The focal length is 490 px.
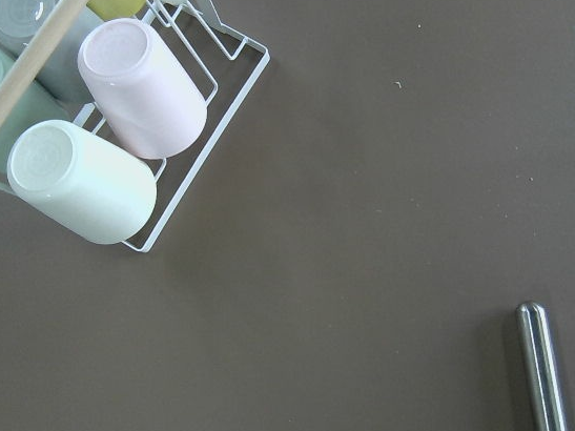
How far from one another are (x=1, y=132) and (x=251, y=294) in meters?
0.236

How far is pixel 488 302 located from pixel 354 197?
14.9 centimetres

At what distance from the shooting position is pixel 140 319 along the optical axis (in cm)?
45.7

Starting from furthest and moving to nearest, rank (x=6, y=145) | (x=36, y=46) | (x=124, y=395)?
(x=124, y=395) > (x=6, y=145) > (x=36, y=46)

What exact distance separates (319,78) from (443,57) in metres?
0.121

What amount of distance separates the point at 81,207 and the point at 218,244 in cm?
15.3

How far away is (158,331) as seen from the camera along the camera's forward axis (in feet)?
1.486

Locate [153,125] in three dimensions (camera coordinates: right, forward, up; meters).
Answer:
(-0.096, 0.355, 0.065)

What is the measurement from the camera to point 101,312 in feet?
1.518

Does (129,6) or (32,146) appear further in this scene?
(129,6)

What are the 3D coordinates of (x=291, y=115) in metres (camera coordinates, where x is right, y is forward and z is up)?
(0.004, 0.475, 0.098)

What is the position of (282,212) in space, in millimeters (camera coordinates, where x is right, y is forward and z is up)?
(-5, 459, 2)

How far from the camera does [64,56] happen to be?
1.168 ft

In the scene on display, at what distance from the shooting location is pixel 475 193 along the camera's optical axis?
0.441 meters

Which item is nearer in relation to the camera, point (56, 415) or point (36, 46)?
point (36, 46)

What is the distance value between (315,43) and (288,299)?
0.826 ft

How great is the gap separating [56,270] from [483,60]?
456 millimetres

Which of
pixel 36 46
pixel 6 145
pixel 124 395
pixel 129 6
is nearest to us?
pixel 36 46

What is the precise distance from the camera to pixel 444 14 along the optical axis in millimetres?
475

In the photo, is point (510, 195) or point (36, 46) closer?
point (36, 46)

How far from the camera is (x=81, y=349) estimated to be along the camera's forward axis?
45.8cm

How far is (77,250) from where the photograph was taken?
18.76 inches

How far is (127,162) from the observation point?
35.7cm
